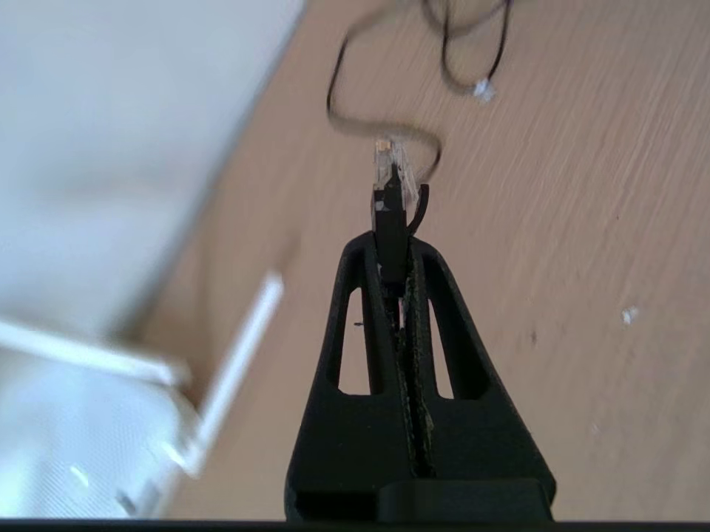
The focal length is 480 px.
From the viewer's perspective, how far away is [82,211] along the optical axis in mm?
365

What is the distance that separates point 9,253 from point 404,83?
0.34 m

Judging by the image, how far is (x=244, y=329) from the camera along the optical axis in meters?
0.39

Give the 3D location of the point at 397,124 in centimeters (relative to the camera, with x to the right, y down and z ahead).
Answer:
(3.6, -12.3, 42.1)

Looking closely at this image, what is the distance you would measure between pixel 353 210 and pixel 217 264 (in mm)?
136

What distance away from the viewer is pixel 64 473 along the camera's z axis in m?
0.39

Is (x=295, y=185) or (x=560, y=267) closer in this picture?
(x=560, y=267)

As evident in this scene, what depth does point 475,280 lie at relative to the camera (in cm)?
36.2

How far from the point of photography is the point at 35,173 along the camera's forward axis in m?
0.33

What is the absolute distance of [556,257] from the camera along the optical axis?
348 mm

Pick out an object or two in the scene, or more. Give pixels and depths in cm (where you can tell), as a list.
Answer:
- ethernet cable (384,162)
- router (61,443): 39.5 cm

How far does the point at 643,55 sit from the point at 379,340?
38.7 centimetres

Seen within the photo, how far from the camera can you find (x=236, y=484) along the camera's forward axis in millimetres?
377

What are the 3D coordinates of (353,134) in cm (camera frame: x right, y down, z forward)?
(-0.3, -11.8, 43.2)

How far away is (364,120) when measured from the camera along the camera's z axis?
17.01 inches

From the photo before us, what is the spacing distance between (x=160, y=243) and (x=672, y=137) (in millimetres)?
424
